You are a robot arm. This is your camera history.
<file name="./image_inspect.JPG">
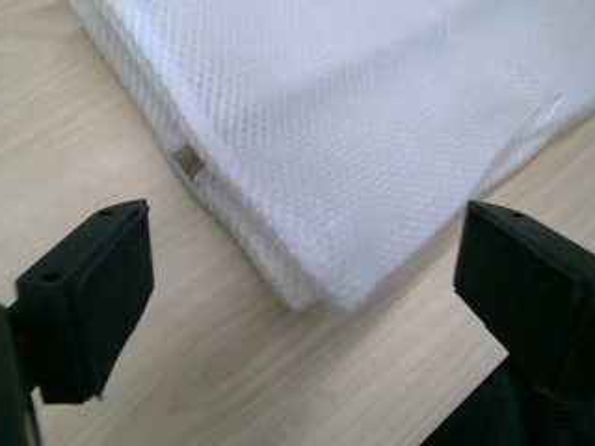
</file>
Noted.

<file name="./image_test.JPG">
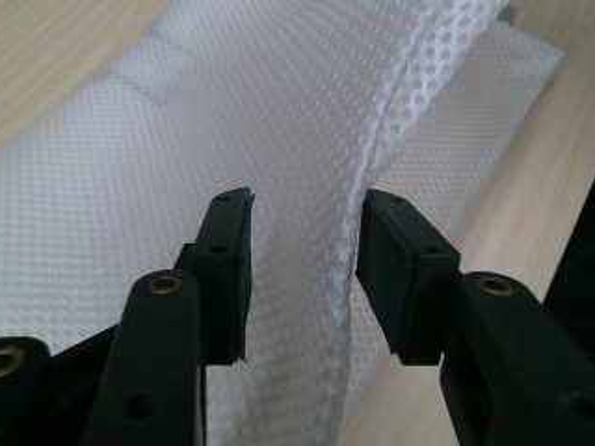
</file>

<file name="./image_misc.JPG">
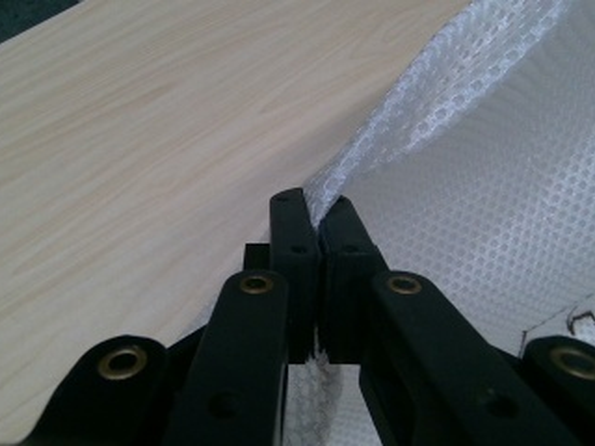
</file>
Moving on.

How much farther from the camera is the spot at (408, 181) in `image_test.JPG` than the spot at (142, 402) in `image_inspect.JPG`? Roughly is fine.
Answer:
6 centimetres
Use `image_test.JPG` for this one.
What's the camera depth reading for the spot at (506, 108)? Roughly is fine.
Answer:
about 23 centimetres
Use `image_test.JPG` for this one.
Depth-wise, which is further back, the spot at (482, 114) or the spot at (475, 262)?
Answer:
the spot at (482, 114)
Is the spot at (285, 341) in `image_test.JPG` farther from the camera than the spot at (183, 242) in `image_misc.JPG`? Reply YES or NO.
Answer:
NO
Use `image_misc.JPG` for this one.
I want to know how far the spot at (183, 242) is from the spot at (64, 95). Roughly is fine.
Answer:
about 14 centimetres
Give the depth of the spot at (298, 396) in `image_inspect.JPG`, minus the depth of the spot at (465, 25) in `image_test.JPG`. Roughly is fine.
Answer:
5 centimetres
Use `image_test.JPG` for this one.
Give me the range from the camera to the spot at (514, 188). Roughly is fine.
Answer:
about 21 centimetres
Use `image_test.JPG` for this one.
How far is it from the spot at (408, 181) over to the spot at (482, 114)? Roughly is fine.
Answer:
about 6 centimetres
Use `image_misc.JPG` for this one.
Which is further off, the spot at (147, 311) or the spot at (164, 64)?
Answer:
the spot at (164, 64)
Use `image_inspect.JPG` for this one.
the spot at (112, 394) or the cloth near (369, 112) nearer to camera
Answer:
the spot at (112, 394)
